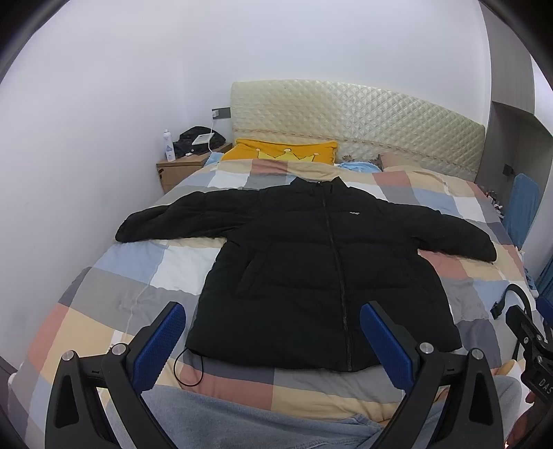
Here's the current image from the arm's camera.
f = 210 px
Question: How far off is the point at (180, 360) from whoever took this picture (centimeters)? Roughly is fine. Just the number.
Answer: 33

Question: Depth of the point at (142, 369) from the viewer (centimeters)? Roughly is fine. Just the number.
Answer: 6

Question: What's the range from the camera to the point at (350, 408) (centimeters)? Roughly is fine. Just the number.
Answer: 27

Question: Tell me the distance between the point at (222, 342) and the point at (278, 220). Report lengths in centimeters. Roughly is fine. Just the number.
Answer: 40

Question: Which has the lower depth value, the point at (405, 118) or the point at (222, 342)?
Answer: point at (222, 342)

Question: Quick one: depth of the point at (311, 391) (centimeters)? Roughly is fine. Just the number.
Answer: 30

